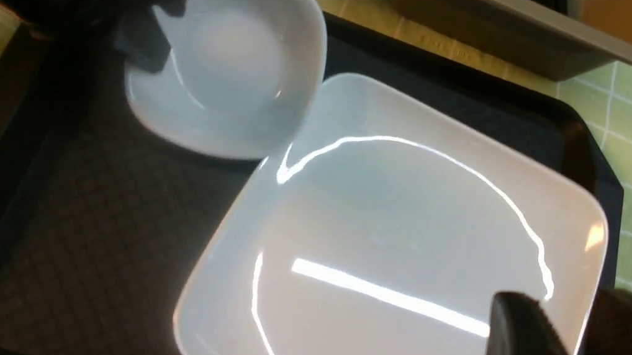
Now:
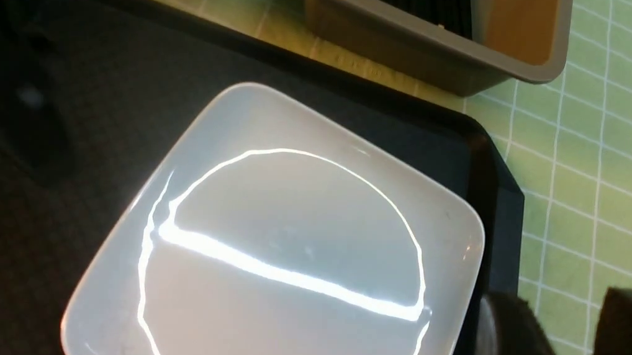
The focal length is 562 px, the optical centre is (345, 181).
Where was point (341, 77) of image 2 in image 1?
[427, 58]
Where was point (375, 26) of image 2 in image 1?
[469, 4]
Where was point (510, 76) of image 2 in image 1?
[615, 58]
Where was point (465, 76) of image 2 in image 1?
[560, 59]
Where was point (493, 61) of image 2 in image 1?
[599, 42]
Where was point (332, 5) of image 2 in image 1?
out of view
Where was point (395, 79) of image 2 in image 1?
[483, 61]
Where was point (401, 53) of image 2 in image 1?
[494, 33]
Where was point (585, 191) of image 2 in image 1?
out of view
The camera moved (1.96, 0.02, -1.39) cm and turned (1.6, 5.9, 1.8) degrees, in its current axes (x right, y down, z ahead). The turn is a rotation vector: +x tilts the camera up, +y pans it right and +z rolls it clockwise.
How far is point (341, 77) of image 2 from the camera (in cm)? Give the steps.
In image 1: (427, 58)
Lens distortion: small
Without the rotation = (427, 58) rotated by (-1.6, -5.9, -1.8) degrees = (365, 74)
Shift in x = 365 − 341 = 24 px
Pixels from centre = 365 − 345 = 20 px
Depth = (focal length × move right − pixels from centre × move ahead) ÷ shift = (562 × 1.96 − 20 × (-1.39)) ÷ 24 = (1101.52 − (-27.8)) ÷ 24 = 1129.32 ÷ 24 = 47.1 cm
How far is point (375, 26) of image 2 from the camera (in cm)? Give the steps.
In image 1: (469, 4)
Lens distortion: small
Without the rotation = (469, 4) rotated by (-1.6, -5.9, -1.8) degrees = (403, 21)
Shift in x = 403 − 375 = 28 px
Pixels from centre = 403 − 345 = 58 px
Depth = (focal length × move right − pixels from centre × move ahead) ÷ shift = (562 × 1.96 − 58 × (-1.39)) ÷ 28 = (1101.52 − (-80.62)) ÷ 28 = 1182.14 ÷ 28 = 42.2 cm
